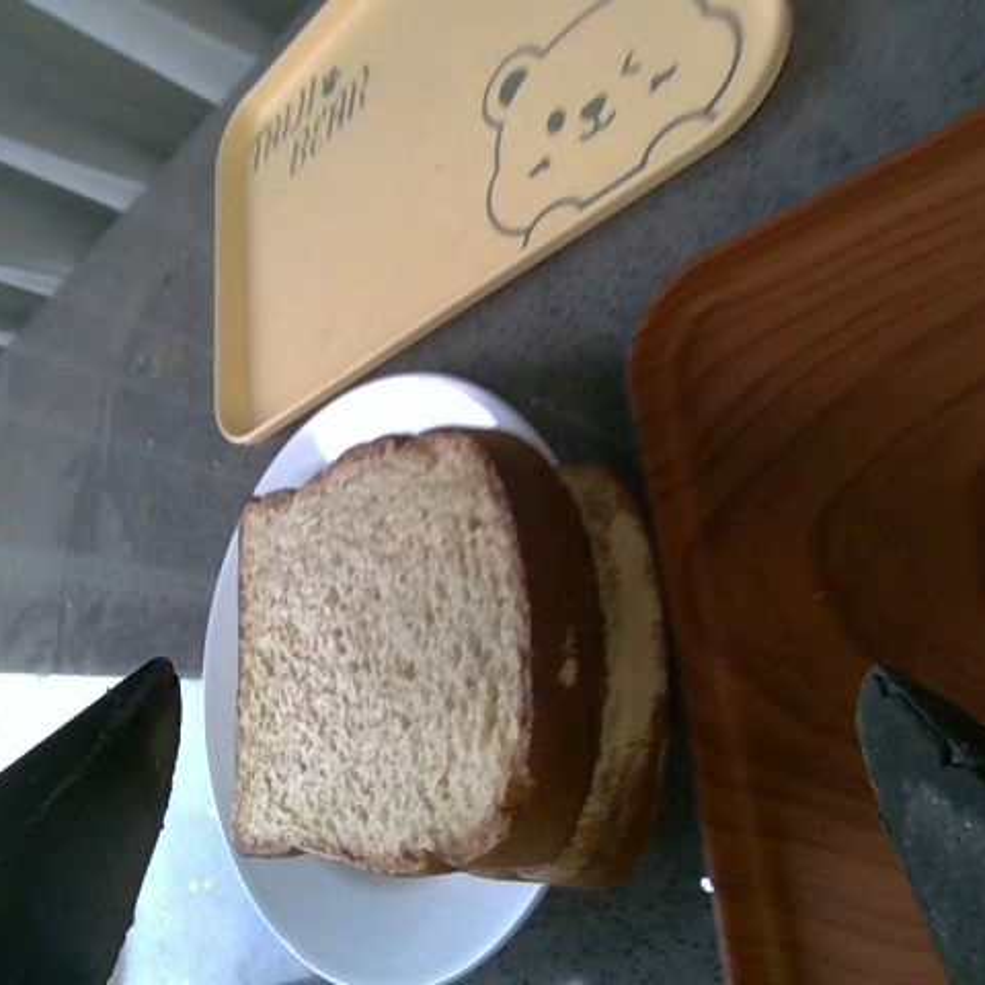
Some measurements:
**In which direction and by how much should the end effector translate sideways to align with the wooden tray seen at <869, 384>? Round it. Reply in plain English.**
Maybe 10 cm to the right.

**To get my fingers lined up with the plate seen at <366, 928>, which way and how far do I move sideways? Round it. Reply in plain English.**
4 cm to the left or so.

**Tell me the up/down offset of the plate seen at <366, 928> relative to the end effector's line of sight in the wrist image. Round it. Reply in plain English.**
It's 18 cm down.

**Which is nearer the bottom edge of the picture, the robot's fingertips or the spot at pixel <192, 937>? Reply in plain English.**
The spot at pixel <192, 937> is closer to the bottom edge than the robot's fingertips.

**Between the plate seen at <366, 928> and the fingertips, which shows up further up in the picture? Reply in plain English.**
The fingertips are further up in the picture.

